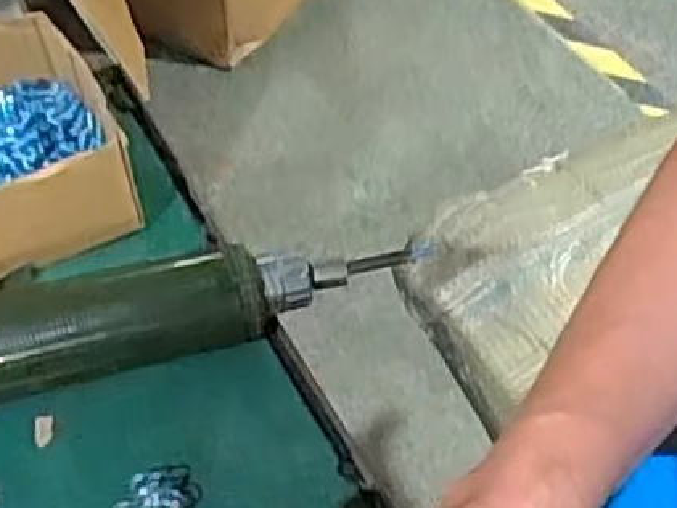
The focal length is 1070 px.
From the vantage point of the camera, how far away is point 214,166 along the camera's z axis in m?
1.431

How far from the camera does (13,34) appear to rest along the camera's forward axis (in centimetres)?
48.9

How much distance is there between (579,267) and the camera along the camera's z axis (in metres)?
0.642

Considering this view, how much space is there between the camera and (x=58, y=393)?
1.391 ft

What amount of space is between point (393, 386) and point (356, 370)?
0.047 meters

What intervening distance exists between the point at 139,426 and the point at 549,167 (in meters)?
0.377

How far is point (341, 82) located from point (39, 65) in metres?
0.978

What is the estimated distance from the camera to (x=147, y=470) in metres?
0.413

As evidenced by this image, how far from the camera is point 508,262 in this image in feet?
2.114

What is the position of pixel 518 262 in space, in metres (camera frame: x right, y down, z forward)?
(0.110, 0.006, 0.643)

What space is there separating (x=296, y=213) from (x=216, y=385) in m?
0.847

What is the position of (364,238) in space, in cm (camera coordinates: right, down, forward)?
(3.2, -1.7, 125.5)

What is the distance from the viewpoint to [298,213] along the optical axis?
1.279m

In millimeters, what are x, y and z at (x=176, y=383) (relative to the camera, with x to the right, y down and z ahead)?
(-65, 53, 434)

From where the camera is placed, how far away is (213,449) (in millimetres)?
422

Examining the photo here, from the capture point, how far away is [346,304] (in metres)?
1.258

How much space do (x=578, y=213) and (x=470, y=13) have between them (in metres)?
0.950

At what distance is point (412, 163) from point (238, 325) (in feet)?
3.428
